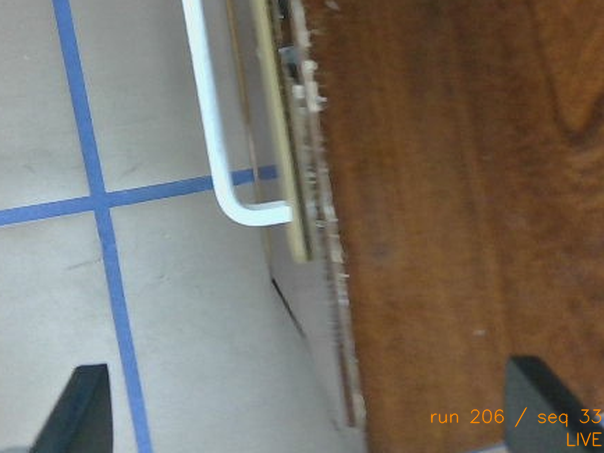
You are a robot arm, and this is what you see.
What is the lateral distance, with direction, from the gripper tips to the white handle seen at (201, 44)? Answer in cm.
Left: 3.7 centimeters
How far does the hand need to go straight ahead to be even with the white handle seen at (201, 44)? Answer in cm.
13.8 centimeters
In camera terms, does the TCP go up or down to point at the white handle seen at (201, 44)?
Up
